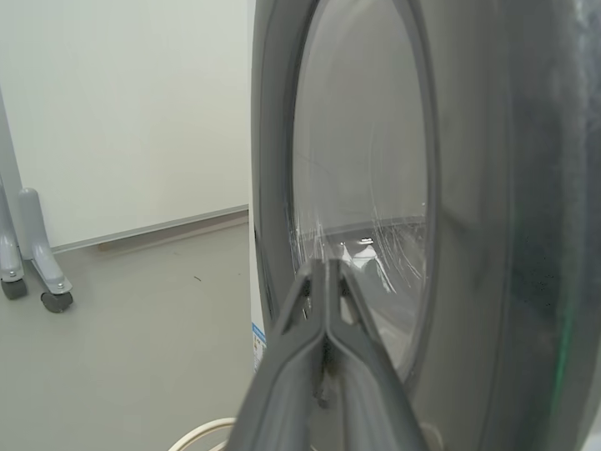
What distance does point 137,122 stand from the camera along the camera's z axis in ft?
3.663

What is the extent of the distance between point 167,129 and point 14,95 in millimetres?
358

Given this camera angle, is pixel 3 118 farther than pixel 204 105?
No

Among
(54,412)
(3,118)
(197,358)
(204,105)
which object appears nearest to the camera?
(54,412)

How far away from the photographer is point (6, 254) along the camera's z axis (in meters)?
0.969

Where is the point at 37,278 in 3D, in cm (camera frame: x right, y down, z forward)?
(-67.9, 13.6, 103.3)

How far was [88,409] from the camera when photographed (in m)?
0.661

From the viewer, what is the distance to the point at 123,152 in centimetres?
111.2

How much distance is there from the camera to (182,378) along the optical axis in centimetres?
74.2

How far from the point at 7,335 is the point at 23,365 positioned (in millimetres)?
122

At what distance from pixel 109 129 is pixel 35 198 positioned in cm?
25.0

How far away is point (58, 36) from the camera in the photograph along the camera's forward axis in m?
0.953

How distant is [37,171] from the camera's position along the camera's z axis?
3.251 ft

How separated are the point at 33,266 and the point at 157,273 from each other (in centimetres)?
30.3

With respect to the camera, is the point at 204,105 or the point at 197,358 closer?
the point at 197,358

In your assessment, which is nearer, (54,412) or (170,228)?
(54,412)

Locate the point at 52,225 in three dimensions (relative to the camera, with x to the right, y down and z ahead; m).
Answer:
(-0.635, 0.000, 1.042)

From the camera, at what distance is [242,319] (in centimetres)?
91.7

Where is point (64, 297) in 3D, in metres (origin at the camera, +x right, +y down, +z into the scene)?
(-0.551, 0.166, 0.933)

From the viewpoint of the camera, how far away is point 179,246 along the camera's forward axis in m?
1.261

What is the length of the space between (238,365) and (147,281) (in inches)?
16.72

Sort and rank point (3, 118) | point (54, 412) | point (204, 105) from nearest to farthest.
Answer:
point (54, 412), point (3, 118), point (204, 105)

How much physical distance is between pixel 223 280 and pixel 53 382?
1.497 feet
